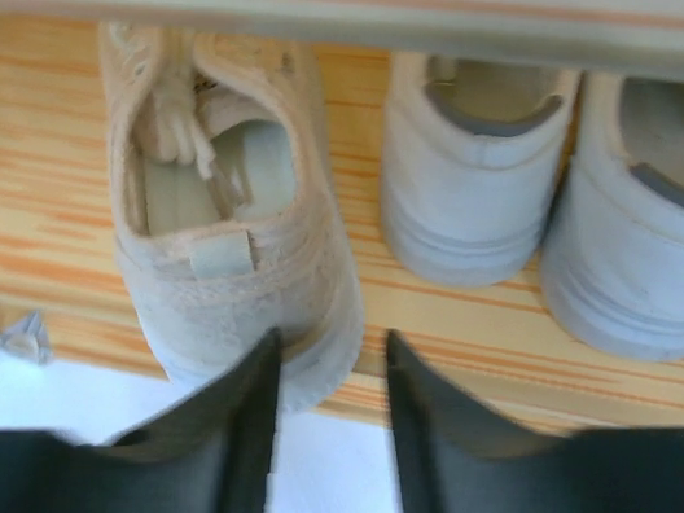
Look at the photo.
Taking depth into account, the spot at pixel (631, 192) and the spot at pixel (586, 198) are 1.9 centimetres apart.
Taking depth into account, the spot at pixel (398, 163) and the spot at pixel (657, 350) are 11.6 centimetres apart.
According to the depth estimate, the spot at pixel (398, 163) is 18.7 centimetres from the camera.
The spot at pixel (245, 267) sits 13.6 centimetres from the camera.
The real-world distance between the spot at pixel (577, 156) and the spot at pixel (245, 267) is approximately 11.4 centimetres.
